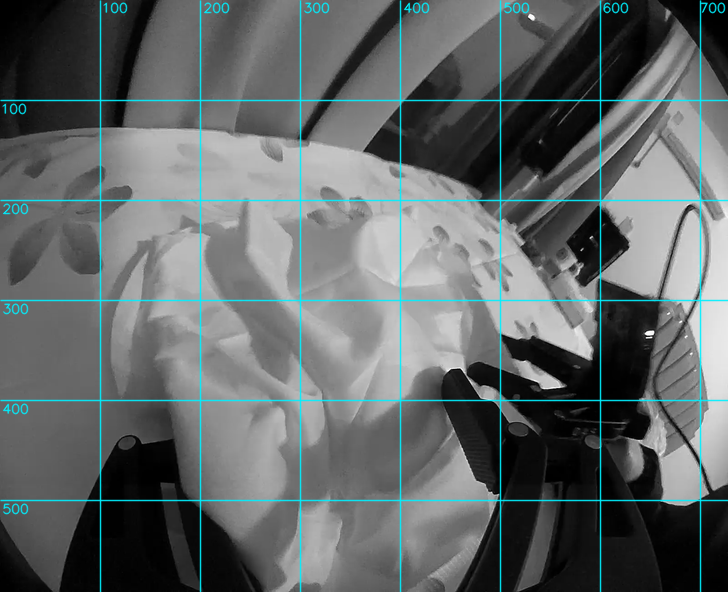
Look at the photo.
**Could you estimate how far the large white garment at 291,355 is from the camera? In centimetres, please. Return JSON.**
{"answer_cm": 12.2}

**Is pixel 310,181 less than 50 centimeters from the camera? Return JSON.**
{"answer": true}

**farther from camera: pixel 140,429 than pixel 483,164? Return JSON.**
{"answer": false}

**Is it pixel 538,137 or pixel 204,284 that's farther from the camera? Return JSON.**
{"answer": "pixel 538,137"}

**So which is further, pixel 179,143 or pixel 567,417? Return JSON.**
{"answer": "pixel 179,143"}

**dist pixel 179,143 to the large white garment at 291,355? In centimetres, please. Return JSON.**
{"answer_cm": 23.9}

